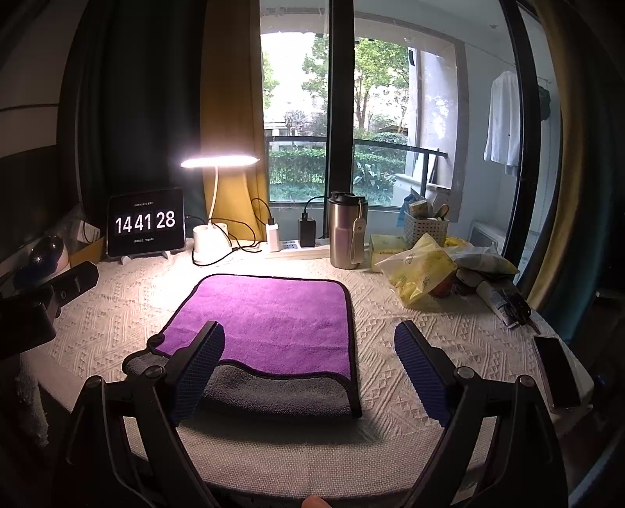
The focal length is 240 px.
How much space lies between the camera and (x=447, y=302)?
15.92 inches

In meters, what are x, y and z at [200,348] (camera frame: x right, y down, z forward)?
(-0.044, 0.038, 0.086)

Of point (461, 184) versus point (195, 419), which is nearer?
point (195, 419)

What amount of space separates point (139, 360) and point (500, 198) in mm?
2799

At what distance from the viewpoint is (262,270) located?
0.523 m

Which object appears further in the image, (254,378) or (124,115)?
(124,115)

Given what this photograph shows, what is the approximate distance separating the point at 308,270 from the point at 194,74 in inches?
22.80

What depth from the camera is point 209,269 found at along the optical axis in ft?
1.696

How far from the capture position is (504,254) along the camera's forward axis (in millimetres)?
813

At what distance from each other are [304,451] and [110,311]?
414 millimetres

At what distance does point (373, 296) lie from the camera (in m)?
0.439

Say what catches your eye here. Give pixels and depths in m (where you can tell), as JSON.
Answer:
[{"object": "steel mug", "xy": [348, 235], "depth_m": 0.504}, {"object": "power strip", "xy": [301, 250], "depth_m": 0.580}, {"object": "phone", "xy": [557, 371]}, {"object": "basket", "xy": [424, 229]}]

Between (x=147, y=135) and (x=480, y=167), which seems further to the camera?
(x=480, y=167)

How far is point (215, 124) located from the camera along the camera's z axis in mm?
490

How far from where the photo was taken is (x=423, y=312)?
38.4 cm

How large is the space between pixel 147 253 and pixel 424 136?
282.8cm

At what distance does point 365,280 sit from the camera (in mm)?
498

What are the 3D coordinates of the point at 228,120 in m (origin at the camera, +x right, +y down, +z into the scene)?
(-0.194, -0.322, 0.487)
